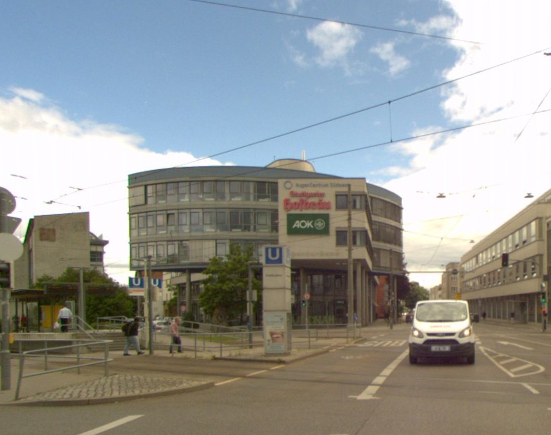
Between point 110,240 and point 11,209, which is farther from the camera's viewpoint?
point 110,240

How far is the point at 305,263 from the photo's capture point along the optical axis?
166ft

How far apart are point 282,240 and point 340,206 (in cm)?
759

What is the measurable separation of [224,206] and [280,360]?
140 feet

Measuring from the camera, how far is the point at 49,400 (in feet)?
33.6

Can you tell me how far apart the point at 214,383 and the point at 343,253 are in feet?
116

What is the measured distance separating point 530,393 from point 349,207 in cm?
3576

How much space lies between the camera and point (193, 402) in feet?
30.4

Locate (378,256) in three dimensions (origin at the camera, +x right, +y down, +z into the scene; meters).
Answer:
(13.32, 4.74, 60.91)

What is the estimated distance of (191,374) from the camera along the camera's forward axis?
13.7 metres

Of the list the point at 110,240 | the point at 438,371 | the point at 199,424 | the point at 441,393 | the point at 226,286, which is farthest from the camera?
the point at 110,240

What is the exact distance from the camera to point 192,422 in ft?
24.8

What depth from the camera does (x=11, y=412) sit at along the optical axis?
9496 mm

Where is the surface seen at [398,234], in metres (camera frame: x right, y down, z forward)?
(17.02, 1.95, 65.01)

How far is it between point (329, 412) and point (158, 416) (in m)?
2.81

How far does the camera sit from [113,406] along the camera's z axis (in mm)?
8989

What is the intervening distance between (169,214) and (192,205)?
3.09 m

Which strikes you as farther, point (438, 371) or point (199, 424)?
point (438, 371)

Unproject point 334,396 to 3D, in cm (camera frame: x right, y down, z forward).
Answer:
(110, 345, 896)

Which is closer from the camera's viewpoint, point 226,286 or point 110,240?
point 226,286

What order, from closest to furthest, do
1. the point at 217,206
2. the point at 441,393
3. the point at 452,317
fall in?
the point at 441,393
the point at 452,317
the point at 217,206

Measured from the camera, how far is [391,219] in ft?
210

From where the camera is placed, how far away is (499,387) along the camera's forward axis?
8.79 metres
